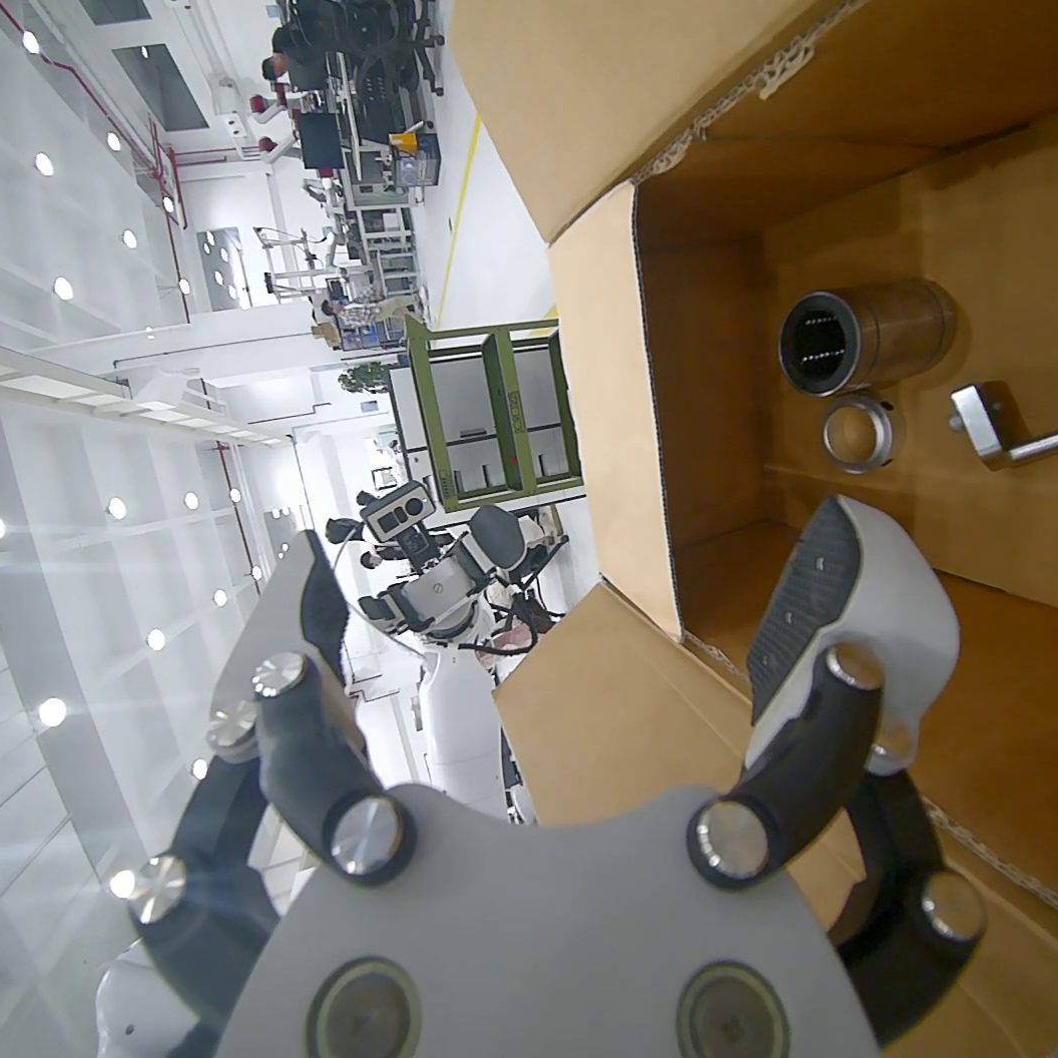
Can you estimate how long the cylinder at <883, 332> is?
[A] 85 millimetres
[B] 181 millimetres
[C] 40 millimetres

[A]

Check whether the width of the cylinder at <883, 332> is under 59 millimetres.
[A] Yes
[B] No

[A]

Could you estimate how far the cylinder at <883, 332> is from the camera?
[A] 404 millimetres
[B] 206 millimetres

[B]

